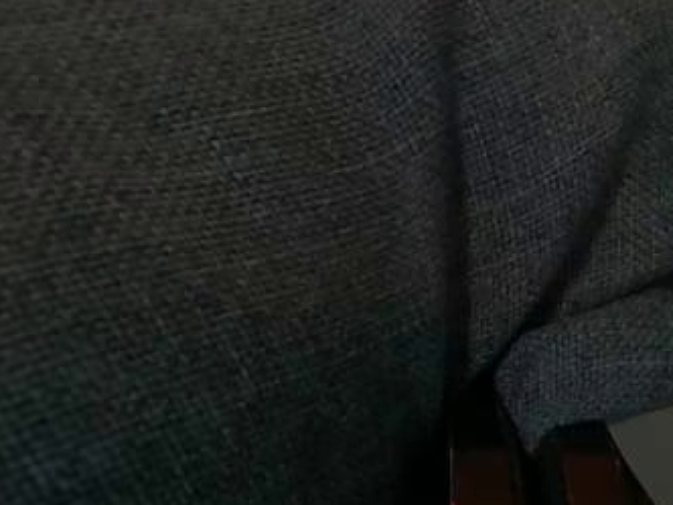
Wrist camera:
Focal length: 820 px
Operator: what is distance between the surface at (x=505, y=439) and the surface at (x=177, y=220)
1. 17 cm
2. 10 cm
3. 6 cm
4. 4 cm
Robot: 4
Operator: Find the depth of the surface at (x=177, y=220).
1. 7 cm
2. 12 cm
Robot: 1
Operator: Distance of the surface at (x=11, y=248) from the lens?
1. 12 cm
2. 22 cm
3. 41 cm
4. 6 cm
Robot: 4
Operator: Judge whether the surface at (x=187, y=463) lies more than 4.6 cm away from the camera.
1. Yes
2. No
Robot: 1
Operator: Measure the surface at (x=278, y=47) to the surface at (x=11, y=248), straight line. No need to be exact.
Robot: 3 cm
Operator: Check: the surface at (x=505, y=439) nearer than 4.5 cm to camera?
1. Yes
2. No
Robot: 2
